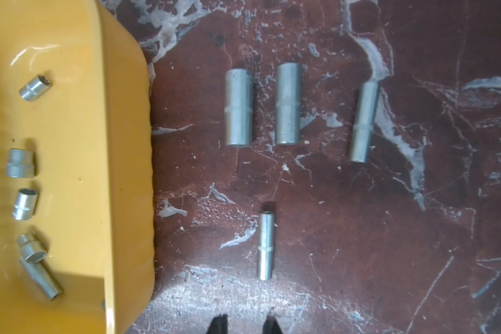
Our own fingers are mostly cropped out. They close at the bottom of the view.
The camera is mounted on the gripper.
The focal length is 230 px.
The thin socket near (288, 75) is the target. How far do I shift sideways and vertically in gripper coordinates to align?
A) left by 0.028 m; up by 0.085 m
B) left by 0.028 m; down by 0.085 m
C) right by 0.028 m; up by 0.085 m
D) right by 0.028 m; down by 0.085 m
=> C
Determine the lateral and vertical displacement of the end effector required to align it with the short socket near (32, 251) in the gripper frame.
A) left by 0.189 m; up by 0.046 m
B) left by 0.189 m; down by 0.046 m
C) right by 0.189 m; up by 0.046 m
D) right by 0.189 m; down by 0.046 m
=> B
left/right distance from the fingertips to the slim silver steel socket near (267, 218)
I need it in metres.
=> right by 0.017 m
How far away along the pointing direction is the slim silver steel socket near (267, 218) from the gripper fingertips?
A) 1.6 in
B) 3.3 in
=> B
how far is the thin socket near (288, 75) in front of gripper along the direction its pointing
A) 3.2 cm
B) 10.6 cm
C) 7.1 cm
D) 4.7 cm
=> B
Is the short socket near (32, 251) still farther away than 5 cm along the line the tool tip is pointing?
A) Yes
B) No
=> A
